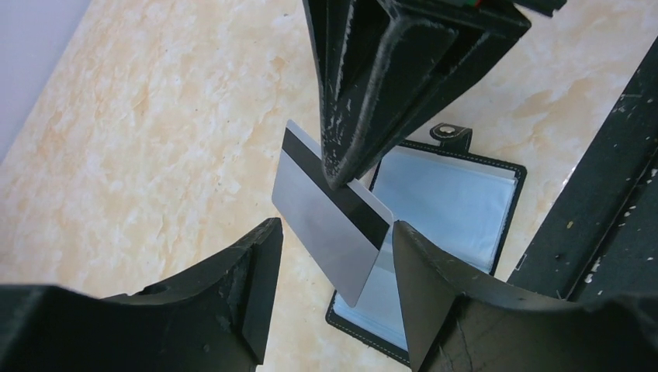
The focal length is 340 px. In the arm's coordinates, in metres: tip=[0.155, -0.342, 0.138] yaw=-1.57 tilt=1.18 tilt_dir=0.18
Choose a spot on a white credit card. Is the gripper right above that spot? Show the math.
White credit card: at (339, 220)
Going straight down, the gripper lands at: (334, 229)
Offset right in the picture ≈ 0.004 m
Offset up in the picture ≈ 0.003 m
Picture right, in the arm's axes = (cos(yaw), sin(yaw)) = (cos(-1.57), sin(-1.57)) = (0.001, -1.000)
Picture up, in the arm's axes = (-sin(yaw), cos(yaw)) = (1.000, 0.001)
Move = offset right × picture right + offset up × picture up = 0.004 × (0.001, -1.000) + 0.003 × (1.000, 0.001) = (0.003, -0.004) m
Goal = tip + move = (0.155, -0.342) + (0.003, -0.004) = (0.158, -0.346) m
Distance to move = √(0.003² + (-0.004)²) = 0.005 m
Lined up (within 0.02 m)? 0.005 < 0.02, so yes
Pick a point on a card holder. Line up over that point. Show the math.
Card holder: at (448, 190)
Going straight down, the gripper lands at: (334, 229)
Offset right in the picture ≈ 0.042 m
Offset up in the picture ≈ 0.041 m
Picture right, in the arm's axes = (cos(yaw), sin(yaw)) = (cos(-1.57), sin(-1.57)) = (0.001, -1.000)
Picture up, in the arm's axes = (-sin(yaw), cos(yaw)) = (1.000, 0.001)
Move = offset right × picture right + offset up × picture up = 0.042 × (0.001, -1.000) + 0.041 × (1.000, 0.001) = (0.041, -0.042) m
Goal = tip + move = (0.155, -0.342) + (0.041, -0.042) = (0.196, -0.384) m
Distance to move = √(0.041² + (-0.042)²) = 0.059 m
Lined up before moving (within 0.02 m)? 0.059 ≥ 0.02, so no
